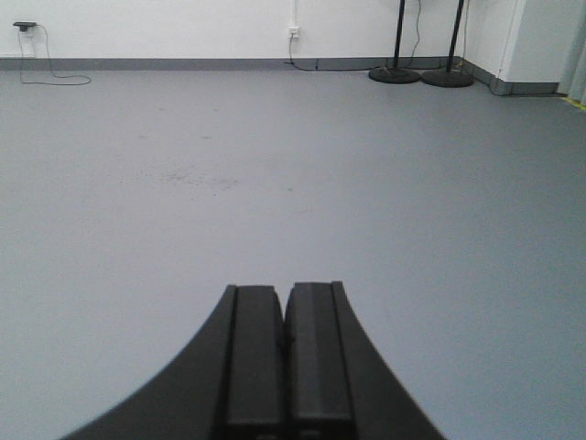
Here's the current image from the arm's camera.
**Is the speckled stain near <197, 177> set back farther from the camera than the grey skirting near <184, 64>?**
no

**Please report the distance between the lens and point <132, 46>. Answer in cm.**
It's roughly 354.3 cm from the lens.

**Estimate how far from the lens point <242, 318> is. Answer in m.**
About 0.126 m.

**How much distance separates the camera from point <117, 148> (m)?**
2.324 m from the camera.

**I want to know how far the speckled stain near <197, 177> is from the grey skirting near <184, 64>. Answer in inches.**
It's about 74.7 in.

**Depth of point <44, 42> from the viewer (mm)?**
Close to 3490 mm.

